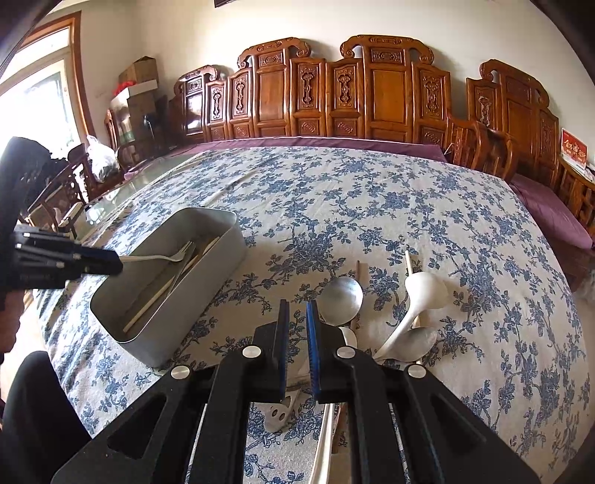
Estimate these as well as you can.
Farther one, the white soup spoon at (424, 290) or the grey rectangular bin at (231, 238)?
grey rectangular bin
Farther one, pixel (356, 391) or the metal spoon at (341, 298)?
metal spoon at (341, 298)
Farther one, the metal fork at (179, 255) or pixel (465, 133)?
pixel (465, 133)
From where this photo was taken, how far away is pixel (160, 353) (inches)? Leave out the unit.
7.0
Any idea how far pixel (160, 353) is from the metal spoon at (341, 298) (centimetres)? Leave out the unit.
19.3
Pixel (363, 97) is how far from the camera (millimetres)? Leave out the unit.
998
